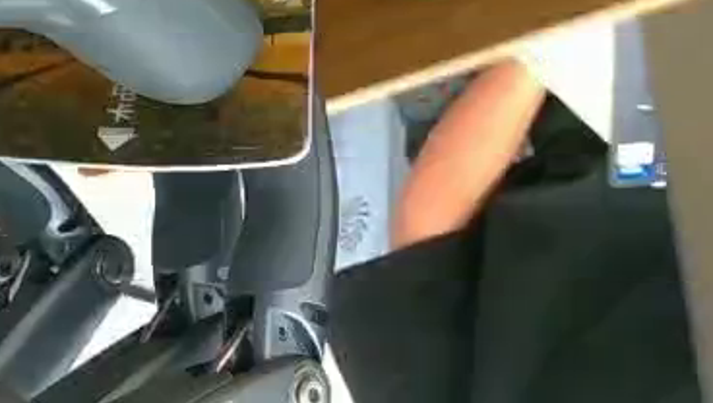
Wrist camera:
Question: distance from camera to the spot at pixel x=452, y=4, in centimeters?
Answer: Roughly 16.1 centimeters from the viewpoint.

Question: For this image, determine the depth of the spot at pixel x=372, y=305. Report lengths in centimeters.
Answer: I'd say 78.4 centimeters.

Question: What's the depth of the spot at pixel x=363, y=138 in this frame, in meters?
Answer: The depth is 0.843 meters.

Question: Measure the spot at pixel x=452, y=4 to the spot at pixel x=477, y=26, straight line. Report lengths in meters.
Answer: Estimated: 0.008 meters.

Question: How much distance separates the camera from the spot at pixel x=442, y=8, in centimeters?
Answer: Somewhere near 16.2 centimeters.

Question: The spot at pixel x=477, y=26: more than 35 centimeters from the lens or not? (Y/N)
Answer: N.

